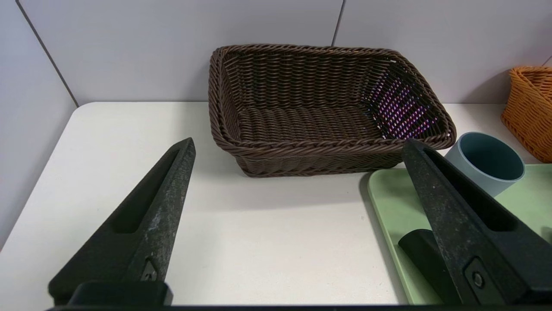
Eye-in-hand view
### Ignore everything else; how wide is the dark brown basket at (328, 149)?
Around 190mm

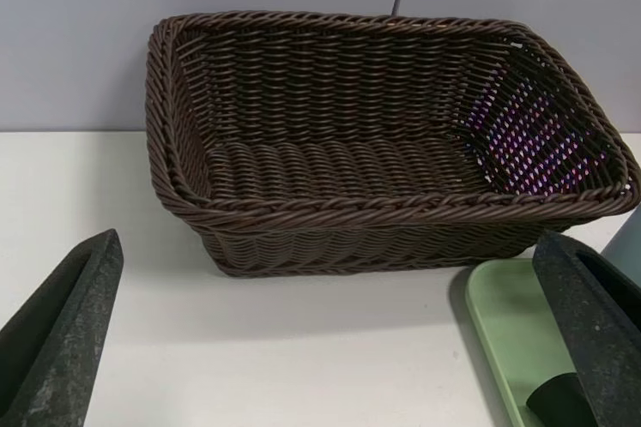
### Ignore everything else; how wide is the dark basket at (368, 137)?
Around 192mm

